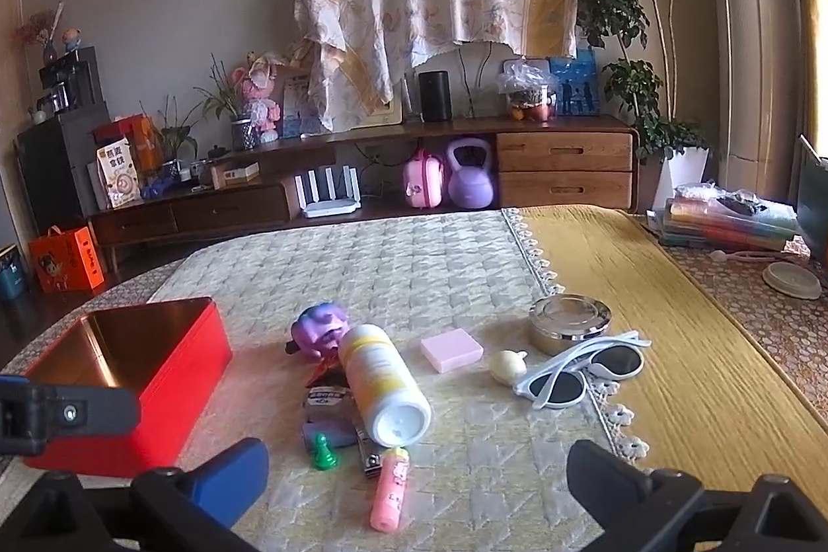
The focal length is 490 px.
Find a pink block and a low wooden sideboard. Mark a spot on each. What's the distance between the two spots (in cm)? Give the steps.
Pink block: pixel (451, 350), depth ≈ 41.0 cm
Low wooden sideboard: pixel (572, 159), depth ≈ 160.9 cm
Difference in the image plane ≈ 79.5 cm
Depth difference = 160.9 − 41.0 = 119.9 cm
Total distance = √(difference in the image plane² + depth difference²) = √(79.5² + 119.9²) = 143.9 cm
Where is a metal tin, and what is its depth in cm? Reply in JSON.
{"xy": [565, 320], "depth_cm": 40.5}
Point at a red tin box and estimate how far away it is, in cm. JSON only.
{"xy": [99, 353], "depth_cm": 46.3}
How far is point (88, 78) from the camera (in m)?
1.90
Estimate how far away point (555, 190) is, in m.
1.68
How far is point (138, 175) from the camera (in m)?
2.10
